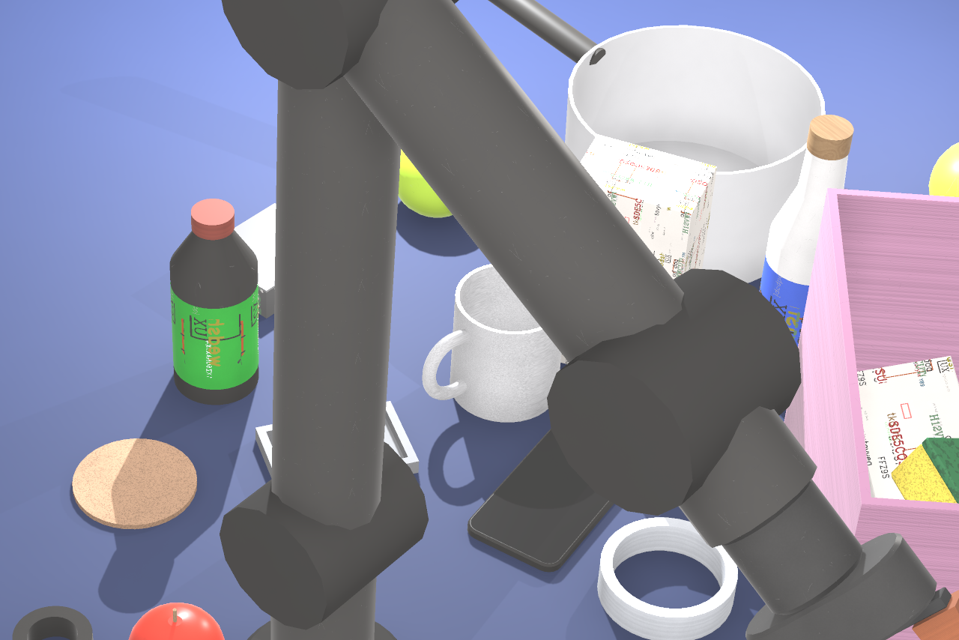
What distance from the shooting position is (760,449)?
1125 mm

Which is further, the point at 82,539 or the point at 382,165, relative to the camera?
the point at 82,539

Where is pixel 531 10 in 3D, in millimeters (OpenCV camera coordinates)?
(42, -248, 1929)

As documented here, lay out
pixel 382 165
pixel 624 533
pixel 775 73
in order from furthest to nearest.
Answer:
pixel 775 73, pixel 624 533, pixel 382 165

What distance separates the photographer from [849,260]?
5.387 ft

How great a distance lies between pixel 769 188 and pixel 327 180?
67.1 centimetres

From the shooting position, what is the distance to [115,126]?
1.990 meters

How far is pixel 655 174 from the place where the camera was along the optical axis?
5.568ft

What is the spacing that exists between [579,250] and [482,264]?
0.754 m

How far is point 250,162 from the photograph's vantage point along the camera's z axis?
1.962 metres

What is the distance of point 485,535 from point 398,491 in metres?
0.240

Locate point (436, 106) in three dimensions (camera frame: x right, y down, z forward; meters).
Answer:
(-0.020, -0.100, 1.134)

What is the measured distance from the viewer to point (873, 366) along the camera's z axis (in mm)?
1703

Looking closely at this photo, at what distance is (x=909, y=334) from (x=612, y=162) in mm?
241

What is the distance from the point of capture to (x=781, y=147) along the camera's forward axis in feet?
6.420

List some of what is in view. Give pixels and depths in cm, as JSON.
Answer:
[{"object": "phone", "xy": [539, 509], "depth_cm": 166.4}]

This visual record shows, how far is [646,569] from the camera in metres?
1.638

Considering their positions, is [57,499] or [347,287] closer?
[347,287]
